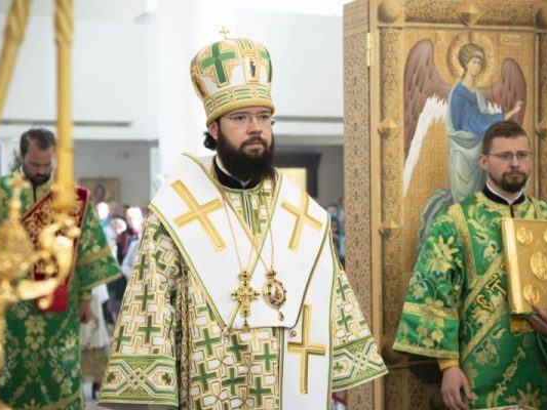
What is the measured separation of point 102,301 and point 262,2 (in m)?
6.66

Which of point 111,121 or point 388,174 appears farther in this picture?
point 111,121

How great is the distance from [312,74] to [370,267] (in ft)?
32.1

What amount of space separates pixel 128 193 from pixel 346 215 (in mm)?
14861

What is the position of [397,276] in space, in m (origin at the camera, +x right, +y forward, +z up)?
(0.56, 4.47, -0.32)

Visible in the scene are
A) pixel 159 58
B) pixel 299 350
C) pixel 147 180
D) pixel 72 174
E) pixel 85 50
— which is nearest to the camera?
pixel 72 174

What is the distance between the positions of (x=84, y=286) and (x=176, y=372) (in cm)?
213

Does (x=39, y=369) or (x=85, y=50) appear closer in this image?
(x=39, y=369)

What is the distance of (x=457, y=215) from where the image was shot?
13.7 feet

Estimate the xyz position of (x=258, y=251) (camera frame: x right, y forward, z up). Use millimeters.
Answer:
(-47, 3047, -142)

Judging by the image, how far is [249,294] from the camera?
9.73 ft

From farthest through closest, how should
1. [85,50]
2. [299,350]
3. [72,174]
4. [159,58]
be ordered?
1. [85,50]
2. [159,58]
3. [299,350]
4. [72,174]

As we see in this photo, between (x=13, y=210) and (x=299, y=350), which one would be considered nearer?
(x=13, y=210)

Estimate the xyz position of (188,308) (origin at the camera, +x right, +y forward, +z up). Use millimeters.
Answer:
(-254, 2983, -307)

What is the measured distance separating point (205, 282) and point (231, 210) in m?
0.26

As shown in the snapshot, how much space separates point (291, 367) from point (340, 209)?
10.4 meters

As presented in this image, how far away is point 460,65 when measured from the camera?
15.0 ft

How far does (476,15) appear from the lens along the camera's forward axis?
4.58 m

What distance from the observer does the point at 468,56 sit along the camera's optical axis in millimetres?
4597

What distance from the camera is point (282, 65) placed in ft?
45.0

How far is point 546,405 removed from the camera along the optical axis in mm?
4114

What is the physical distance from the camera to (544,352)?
4.05 m

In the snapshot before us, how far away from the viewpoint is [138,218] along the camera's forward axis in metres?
9.59
